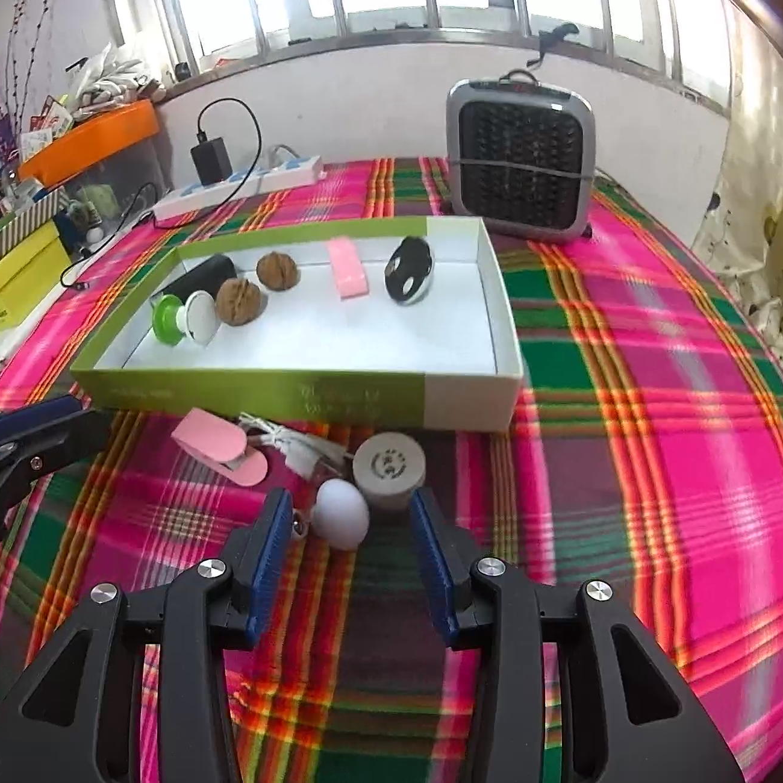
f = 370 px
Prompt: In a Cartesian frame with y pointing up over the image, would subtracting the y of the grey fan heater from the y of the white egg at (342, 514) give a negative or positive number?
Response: Negative.

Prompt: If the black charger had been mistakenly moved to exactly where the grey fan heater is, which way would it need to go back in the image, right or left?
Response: Left.

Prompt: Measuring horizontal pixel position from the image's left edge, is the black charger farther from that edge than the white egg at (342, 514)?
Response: No.

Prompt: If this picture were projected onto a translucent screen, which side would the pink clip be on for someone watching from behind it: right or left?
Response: Right.

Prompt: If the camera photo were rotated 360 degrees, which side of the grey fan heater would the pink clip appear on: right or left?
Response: Left.

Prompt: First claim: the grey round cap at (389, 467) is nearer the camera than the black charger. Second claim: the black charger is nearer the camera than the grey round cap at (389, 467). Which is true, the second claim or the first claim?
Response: The first claim.

